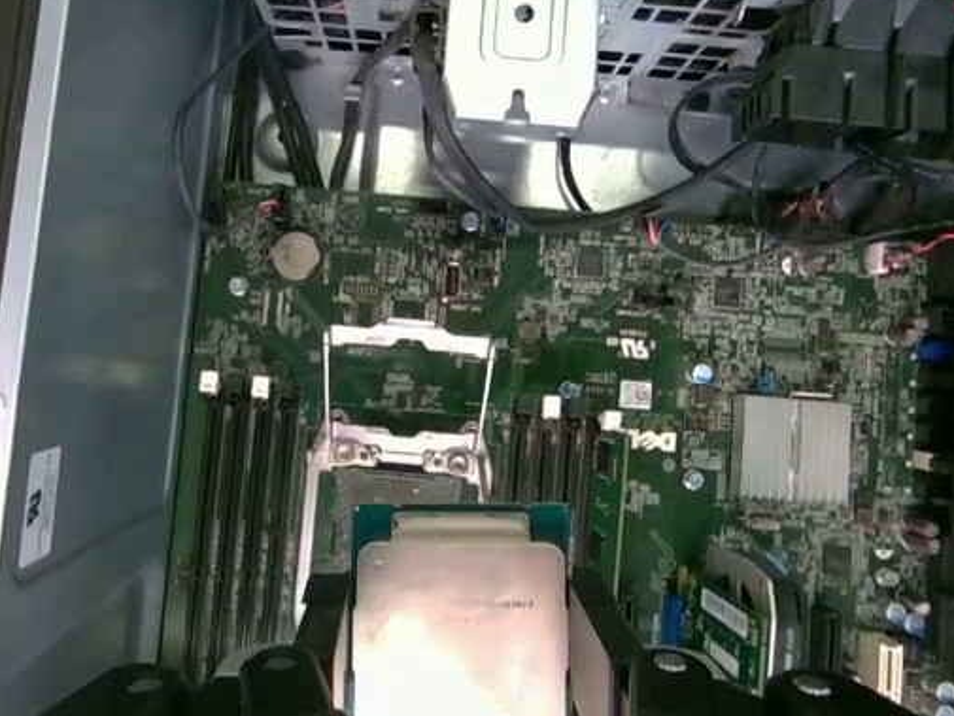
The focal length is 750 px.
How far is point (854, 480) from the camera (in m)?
0.31
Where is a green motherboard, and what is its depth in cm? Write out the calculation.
Pixel: (622, 382)
Opposite edges: (183, 431), (910, 444)
Size in the image = √((910 − 183)² + (444 − 431)²) = 727 px
Actual size ≈ 30.1 cm
Depth = focal length × actual size ÷ size in the image = 750 × 30.1 ÷ 727 = 31.1 cm
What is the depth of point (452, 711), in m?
0.15
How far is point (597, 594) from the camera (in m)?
0.14
